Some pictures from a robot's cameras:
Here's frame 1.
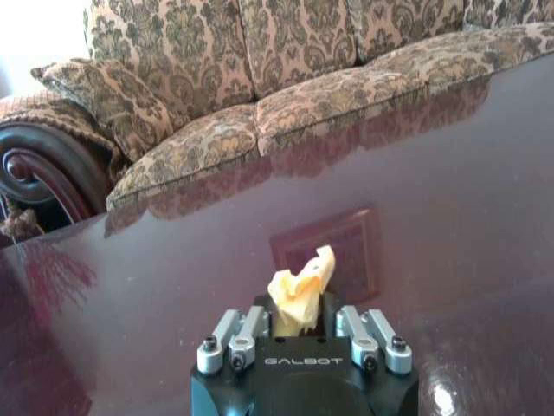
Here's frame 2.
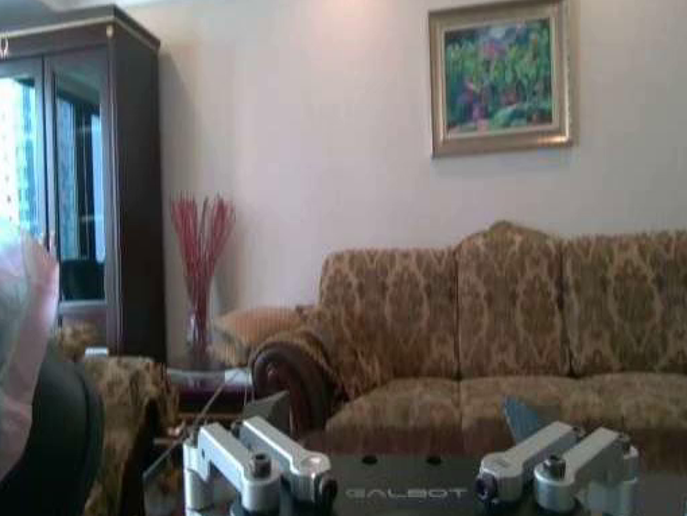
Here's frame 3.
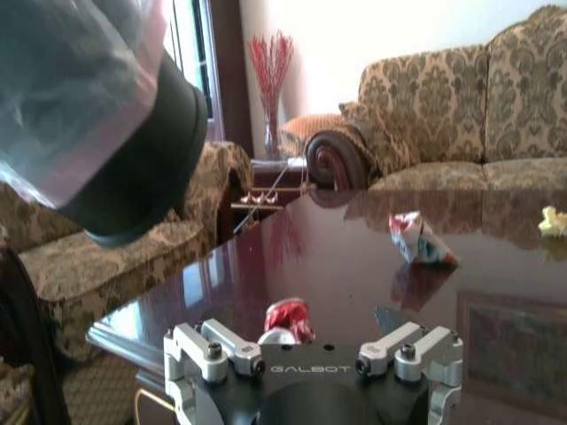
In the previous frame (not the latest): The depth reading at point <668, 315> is 194.8 cm.
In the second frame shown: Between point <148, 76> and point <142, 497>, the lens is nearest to point <142, 497>.
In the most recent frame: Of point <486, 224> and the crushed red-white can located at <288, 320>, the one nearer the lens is the crushed red-white can located at <288, 320>.
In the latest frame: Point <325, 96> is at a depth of 239.4 cm.
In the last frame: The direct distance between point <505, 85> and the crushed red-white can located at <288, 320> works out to 184.5 cm.
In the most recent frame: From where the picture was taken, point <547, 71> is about 148.1 cm away.
